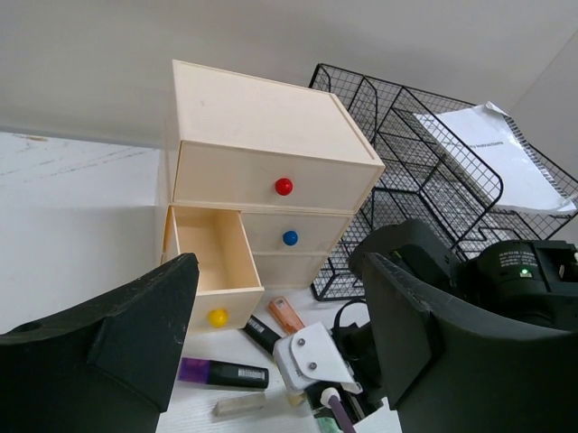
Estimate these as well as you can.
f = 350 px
Could you tell me how far to the left or right the white eraser at (251,401) is from the fingers?
[A] 0.038 m right
[B] 0.038 m left
Answer:
B
What is the current distance between the fingertips and the yellow knob at (218,316)?
[A] 0.208 m
[B] 0.406 m
Answer:
A
In the direction the gripper is pointing, how far off is the white eraser at (251,401) (metres)?
Answer:
0.008 m
